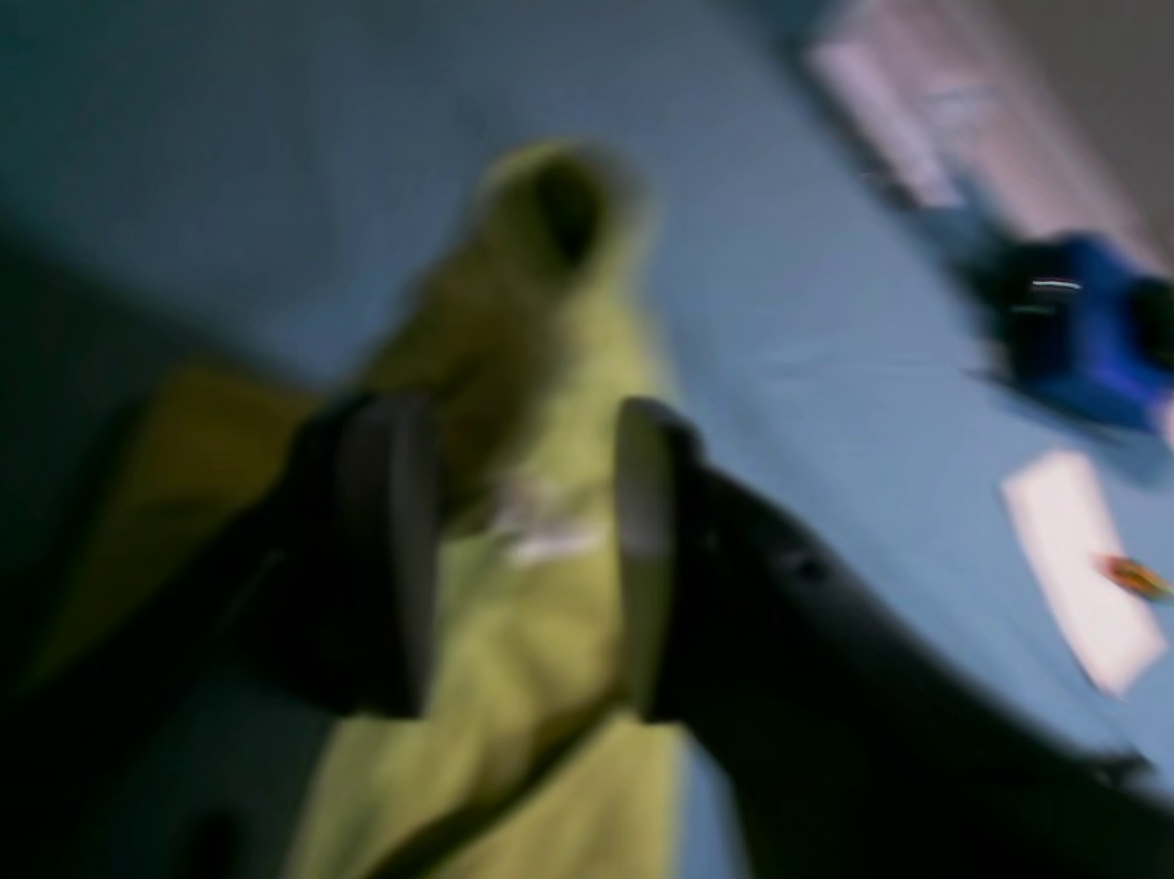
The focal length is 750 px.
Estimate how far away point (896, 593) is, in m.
0.384
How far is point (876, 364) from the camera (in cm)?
40.2
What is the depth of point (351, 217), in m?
0.278
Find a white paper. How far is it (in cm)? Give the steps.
Position in the image: (1056, 501)
Edge pixels: (1037, 461), (1131, 683)
Span in pixels = sqrt((1131 - 1037)**2 + (683 - 461)**2) = 241 px
Actual span ~ 15.5 cm
Distance = focal length * actual span / span in pixels = 750 * 15.5 / 241 = 48.2 cm
